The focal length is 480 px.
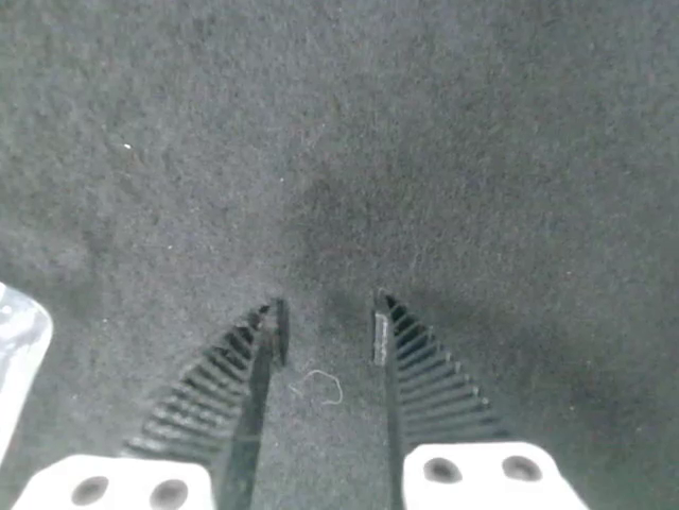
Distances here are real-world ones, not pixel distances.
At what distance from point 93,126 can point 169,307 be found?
0.053m

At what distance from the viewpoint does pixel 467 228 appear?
0.443ft

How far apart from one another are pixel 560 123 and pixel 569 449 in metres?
0.095

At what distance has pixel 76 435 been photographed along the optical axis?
0.465 ft

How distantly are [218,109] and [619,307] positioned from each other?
125 mm

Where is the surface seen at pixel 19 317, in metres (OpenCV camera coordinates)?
(-0.082, 0.018, 0.127)

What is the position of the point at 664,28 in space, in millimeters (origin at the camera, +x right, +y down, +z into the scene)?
(89, -59, 129)

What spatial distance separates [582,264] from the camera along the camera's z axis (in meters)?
0.136

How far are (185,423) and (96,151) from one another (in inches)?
3.29

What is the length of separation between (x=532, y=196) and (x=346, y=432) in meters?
0.086

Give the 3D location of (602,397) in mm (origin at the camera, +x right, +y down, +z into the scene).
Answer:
(79, 44, 142)

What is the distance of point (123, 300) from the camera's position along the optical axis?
137 mm

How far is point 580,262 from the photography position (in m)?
0.136

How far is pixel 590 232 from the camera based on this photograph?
135mm

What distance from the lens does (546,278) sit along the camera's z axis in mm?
137

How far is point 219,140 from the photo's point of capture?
0.433ft

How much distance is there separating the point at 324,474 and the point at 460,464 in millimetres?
79

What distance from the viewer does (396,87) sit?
0.428ft
